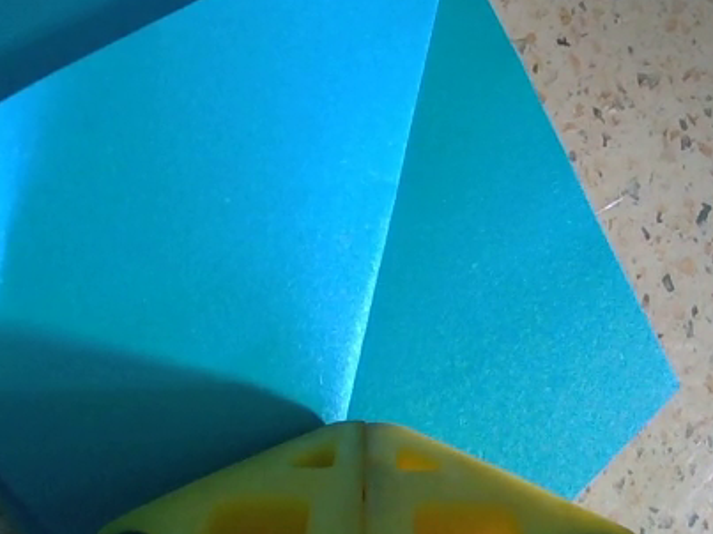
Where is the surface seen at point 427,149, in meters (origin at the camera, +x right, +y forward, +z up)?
(0.010, 0.101, 0.017)

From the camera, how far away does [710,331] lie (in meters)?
0.133

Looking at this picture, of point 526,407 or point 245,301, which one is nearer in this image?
point 245,301

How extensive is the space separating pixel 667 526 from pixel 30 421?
10.6 centimetres

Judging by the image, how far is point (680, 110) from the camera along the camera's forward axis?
0.439ft

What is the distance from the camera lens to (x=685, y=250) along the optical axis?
13.2cm

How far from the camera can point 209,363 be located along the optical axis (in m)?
0.083

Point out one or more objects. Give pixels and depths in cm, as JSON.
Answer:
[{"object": "paper", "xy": [230, 197], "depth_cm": 8.4}]

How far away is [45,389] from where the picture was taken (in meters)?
0.074

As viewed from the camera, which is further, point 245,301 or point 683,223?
point 683,223

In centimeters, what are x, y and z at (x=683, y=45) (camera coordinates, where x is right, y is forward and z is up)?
(6.6, 13.6, 4.5)

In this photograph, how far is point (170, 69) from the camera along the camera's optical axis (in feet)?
0.265

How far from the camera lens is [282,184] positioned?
8.7 cm

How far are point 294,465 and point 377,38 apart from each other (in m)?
0.057

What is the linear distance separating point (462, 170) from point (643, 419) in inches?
2.22

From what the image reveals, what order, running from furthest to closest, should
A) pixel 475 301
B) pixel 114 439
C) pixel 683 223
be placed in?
pixel 683 223, pixel 475 301, pixel 114 439

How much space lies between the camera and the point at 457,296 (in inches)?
4.07

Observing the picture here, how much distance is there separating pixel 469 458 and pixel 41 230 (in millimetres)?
54
